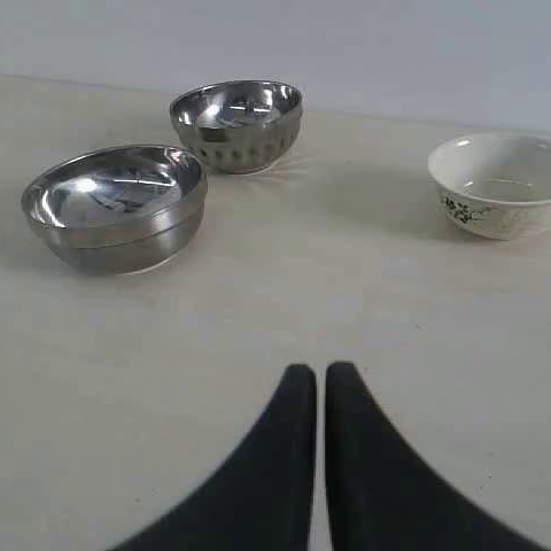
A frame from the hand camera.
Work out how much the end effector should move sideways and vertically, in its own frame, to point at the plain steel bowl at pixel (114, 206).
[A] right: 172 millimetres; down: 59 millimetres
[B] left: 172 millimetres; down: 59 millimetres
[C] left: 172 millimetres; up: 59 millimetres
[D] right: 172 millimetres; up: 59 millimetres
[B] left: 172 millimetres; down: 59 millimetres

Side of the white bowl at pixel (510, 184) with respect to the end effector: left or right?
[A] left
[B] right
[B] right

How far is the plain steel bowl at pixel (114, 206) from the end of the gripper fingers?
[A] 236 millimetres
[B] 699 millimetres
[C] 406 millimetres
[C] 406 millimetres

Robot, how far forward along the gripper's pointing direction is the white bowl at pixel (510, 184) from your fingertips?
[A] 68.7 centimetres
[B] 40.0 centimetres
[B] 40.0 centimetres

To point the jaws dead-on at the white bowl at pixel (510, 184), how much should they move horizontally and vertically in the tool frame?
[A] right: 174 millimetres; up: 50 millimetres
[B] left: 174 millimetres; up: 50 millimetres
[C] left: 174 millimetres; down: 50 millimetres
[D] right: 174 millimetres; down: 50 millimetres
[D] right: 174 millimetres; down: 50 millimetres

